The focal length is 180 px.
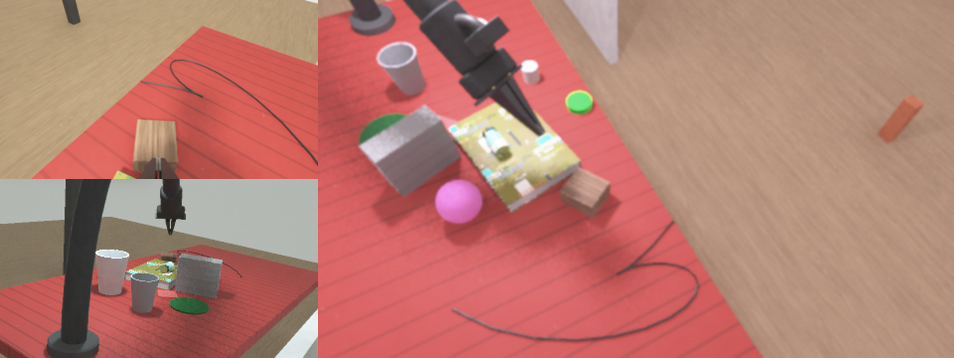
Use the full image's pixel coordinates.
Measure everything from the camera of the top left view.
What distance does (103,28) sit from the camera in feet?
6.660

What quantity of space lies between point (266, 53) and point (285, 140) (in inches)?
10.68

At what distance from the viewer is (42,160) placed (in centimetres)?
97.8

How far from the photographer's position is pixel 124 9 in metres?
2.428

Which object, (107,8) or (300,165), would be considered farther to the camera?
(107,8)

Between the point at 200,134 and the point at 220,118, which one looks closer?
the point at 200,134

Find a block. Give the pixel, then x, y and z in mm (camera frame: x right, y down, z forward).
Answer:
(155, 143), at (-5, 71, 238)

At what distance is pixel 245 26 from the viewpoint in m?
2.348

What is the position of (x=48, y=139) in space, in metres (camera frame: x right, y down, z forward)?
(-0.653, 0.295, 1.064)

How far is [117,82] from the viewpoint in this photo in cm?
144.1

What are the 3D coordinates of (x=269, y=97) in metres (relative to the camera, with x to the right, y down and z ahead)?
(0.224, 0.016, 0.365)

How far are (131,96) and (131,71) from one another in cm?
123.3

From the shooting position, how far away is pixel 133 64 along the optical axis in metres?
1.620

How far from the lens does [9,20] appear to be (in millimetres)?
2001

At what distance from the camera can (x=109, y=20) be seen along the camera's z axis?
218.5 centimetres

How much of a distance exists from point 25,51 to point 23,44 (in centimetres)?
12.9

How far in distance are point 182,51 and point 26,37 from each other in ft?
6.458

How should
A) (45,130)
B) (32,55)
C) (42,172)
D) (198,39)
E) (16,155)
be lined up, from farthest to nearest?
1. (32,55)
2. (45,130)
3. (16,155)
4. (198,39)
5. (42,172)
